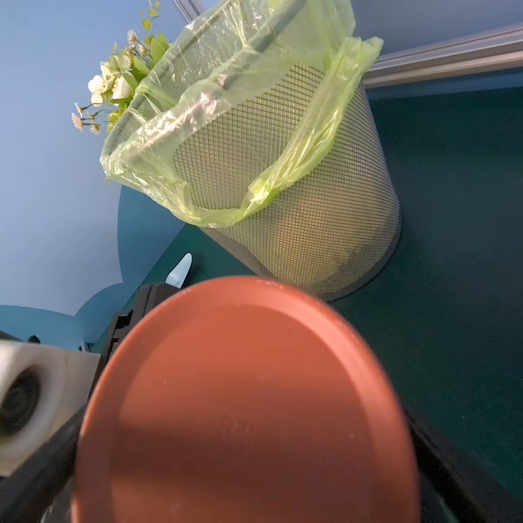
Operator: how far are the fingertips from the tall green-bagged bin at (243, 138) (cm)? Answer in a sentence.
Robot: The tall green-bagged bin at (243, 138) sits 16.7 centimetres from the gripper's fingertips.
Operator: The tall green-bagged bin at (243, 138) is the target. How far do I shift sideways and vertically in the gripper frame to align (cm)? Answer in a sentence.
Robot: In the gripper's own frame, pointing the fingers straight at the tall green-bagged bin at (243, 138) calls for a shift of 0.3 centimetres right and 5.9 centimetres up.
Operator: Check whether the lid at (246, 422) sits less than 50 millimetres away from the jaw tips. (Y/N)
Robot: Y.
